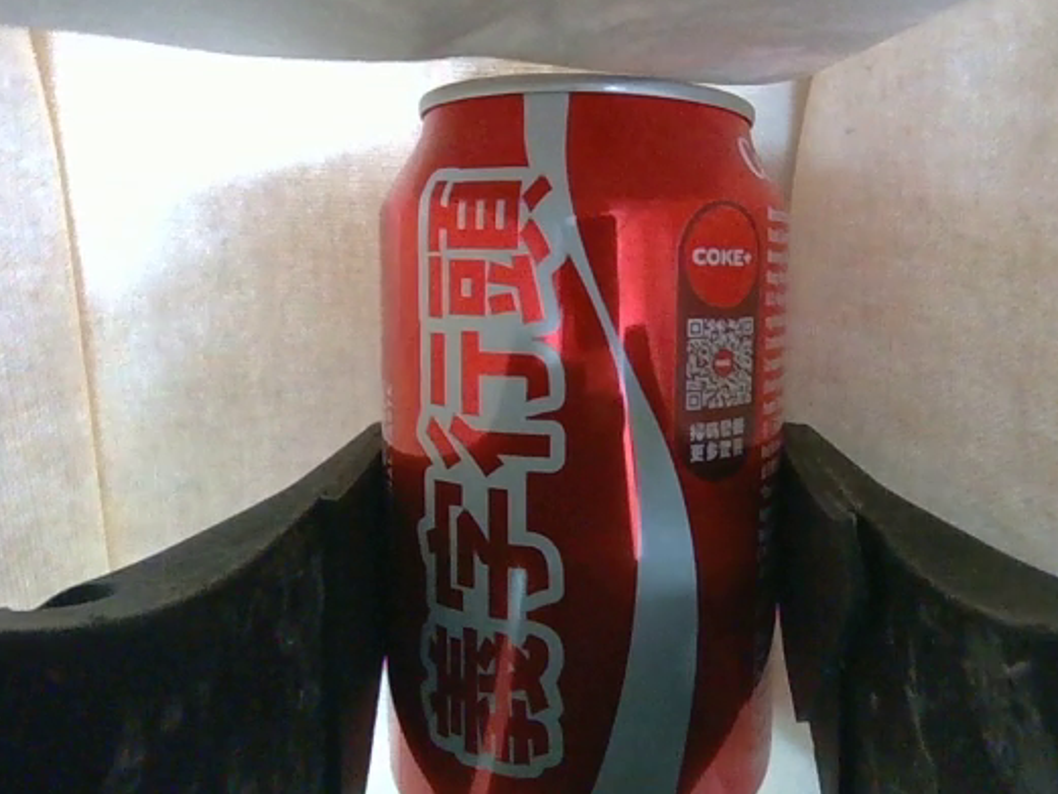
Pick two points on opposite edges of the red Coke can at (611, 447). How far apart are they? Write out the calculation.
Real span: about 5.8 cm
Edge pixels: (386, 447), (780, 447)
Span in pixels = 780 - 386 = 394 px
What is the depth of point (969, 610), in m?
0.063
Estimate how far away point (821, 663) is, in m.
0.106
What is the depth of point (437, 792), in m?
0.110
